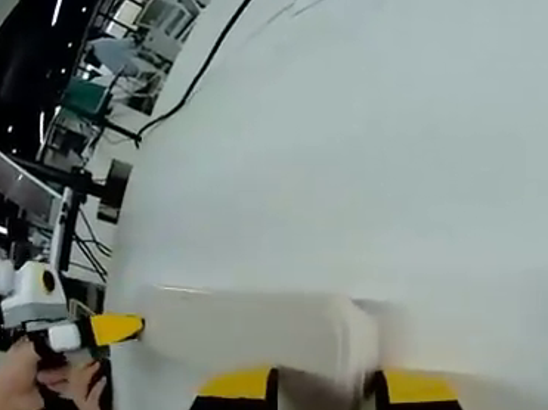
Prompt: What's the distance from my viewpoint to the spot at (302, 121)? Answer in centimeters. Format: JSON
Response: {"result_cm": 21.3}

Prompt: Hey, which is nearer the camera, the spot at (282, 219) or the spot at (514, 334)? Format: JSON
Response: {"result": "spot at (514, 334)"}

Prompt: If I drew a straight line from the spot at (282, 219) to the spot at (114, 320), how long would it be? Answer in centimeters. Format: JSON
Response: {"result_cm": 16.8}

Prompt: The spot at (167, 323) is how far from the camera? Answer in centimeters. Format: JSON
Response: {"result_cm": 20.2}

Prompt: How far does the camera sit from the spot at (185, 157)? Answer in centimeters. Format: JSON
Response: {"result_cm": 36.4}

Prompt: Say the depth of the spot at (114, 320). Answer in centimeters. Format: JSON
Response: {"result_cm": 22.4}

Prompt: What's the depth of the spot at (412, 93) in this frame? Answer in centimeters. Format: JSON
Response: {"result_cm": 14.9}

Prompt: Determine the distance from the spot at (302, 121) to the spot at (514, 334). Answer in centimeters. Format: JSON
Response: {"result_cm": 18.2}

